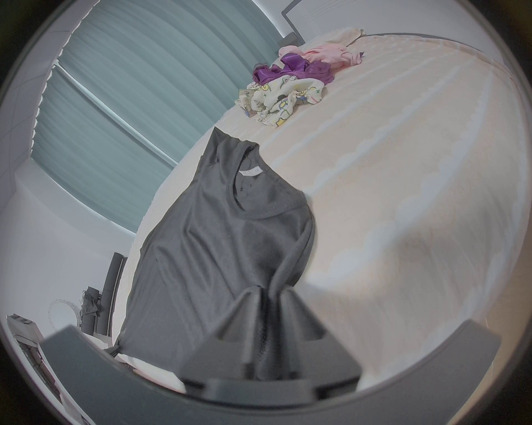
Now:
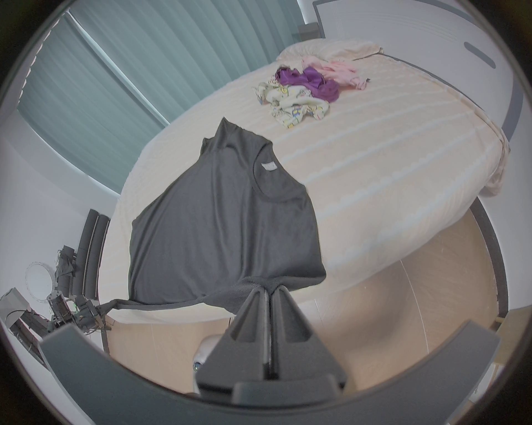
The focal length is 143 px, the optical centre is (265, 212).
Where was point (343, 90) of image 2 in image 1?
[338, 71]
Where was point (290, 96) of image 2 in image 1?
[273, 91]
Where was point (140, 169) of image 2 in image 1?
[149, 211]
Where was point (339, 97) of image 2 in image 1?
[334, 77]
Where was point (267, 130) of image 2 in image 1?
[255, 136]
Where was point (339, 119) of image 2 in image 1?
[343, 94]
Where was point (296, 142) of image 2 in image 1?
[290, 136]
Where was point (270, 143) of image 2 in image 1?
[256, 145]
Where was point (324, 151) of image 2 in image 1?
[334, 134]
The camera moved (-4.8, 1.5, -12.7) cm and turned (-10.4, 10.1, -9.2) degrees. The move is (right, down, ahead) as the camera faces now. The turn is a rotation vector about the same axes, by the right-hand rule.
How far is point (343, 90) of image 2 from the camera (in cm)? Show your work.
Match in image 1: (338, 71)
Lens distortion: too large to triangulate
Depth: about 35.7 cm
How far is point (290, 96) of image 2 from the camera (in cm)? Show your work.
Match in image 1: (273, 91)
Lens distortion: too large to triangulate
Depth: about 34.4 cm
